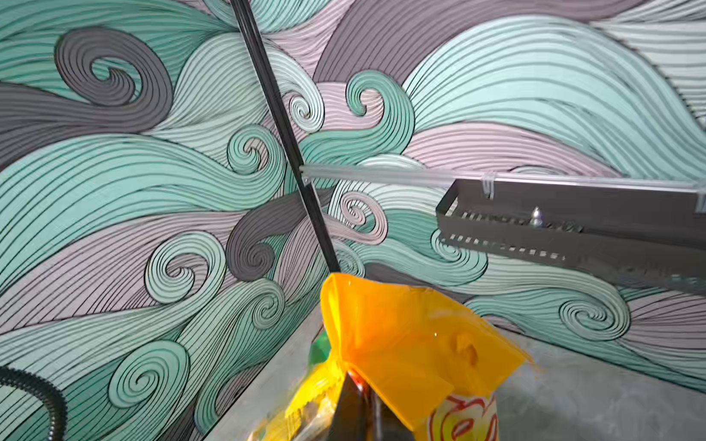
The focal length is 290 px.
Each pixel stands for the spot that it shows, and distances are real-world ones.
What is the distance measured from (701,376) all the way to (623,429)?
0.593ft

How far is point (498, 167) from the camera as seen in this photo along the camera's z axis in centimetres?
53.2

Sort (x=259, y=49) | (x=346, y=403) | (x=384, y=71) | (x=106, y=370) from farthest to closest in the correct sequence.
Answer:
1. (x=259, y=49)
2. (x=106, y=370)
3. (x=384, y=71)
4. (x=346, y=403)

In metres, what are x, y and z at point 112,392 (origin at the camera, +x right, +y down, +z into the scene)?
(-0.473, 0.316, 0.618)

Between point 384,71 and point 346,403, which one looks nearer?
point 346,403

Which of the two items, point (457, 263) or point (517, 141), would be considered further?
point (457, 263)

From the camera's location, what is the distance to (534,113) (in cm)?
45.0

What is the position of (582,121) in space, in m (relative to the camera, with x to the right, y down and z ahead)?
(0.352, -0.143, 0.418)

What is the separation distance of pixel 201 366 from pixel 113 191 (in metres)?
0.434

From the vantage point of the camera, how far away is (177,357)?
2.301ft

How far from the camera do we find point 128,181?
1.899ft

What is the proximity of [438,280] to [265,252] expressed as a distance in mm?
492

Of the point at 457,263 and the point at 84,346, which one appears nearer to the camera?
the point at 84,346

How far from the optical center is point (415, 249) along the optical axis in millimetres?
792

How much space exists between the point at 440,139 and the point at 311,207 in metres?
0.485

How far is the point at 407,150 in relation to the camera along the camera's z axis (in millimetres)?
634

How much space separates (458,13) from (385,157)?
1.011 feet

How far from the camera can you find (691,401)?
1.644 ft

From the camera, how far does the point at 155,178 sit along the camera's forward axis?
61.3 centimetres

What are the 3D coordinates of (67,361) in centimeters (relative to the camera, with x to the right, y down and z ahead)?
(-50.6, 23.3, 55.8)

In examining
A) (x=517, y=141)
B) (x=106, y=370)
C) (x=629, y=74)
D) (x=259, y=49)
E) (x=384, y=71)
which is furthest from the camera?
(x=259, y=49)

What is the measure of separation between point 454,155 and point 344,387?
0.562m

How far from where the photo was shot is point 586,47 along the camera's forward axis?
1.218 feet
